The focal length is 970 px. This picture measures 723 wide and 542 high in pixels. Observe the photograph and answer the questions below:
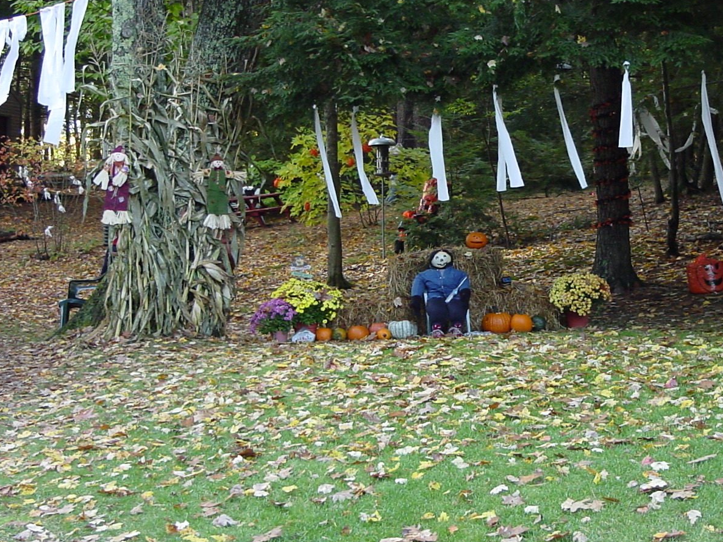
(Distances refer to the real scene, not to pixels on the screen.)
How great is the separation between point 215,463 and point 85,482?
85cm

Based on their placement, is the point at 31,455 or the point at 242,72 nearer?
the point at 31,455

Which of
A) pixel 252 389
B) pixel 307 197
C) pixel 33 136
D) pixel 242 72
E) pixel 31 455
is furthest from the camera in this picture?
pixel 33 136

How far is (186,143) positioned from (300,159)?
6648 mm

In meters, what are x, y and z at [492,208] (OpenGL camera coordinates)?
(2.57, 1.22, -18.88)

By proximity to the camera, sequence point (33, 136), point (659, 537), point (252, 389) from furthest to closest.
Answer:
point (33, 136)
point (252, 389)
point (659, 537)

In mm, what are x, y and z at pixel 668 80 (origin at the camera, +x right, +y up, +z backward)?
(4748, 2957, -14830)

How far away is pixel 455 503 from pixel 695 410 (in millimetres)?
2346

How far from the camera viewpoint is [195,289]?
11.1 m

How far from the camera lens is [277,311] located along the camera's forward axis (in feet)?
35.9

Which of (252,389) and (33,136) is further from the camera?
(33,136)

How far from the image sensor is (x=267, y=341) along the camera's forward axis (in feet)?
36.4

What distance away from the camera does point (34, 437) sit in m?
7.61

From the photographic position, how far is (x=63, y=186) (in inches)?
919

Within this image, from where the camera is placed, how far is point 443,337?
1052cm

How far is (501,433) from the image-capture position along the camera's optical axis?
659cm

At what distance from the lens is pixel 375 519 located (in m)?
5.23

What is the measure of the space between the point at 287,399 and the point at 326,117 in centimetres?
678

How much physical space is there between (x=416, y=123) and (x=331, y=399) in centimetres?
1740

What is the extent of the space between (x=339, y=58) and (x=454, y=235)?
621cm

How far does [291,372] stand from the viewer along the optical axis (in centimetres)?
900

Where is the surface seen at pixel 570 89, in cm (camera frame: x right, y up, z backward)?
(364, 315, -1672)
